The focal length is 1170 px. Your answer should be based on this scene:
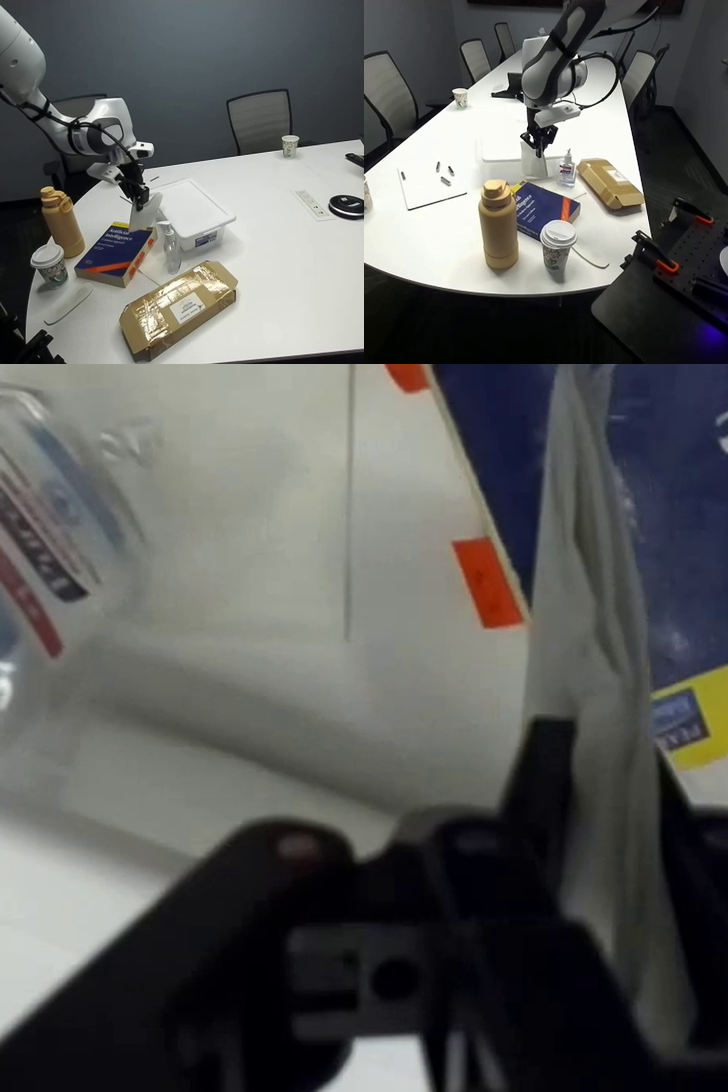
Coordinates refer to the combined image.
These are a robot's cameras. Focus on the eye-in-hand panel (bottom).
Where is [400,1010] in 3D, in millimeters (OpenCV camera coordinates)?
(4, 29, 124)

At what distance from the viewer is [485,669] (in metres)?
0.345

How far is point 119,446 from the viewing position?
32.4cm

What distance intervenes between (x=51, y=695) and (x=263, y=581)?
0.095 m

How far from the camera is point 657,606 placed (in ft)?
0.955

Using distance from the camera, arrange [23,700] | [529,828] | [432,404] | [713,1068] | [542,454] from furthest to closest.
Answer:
[432,404], [542,454], [23,700], [529,828], [713,1068]

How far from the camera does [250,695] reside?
353 millimetres

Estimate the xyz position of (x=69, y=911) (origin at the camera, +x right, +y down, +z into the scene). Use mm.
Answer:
(-61, 37, 243)

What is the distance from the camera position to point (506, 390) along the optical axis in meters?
0.272

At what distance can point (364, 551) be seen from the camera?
1.090 ft

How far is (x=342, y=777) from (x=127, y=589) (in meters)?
0.095

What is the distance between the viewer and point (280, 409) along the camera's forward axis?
1.039 feet

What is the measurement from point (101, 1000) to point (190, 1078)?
0.011m

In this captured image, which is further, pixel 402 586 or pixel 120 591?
pixel 402 586

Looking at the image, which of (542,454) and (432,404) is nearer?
(542,454)

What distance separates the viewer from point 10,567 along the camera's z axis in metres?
0.248

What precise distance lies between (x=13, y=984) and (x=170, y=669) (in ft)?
0.409
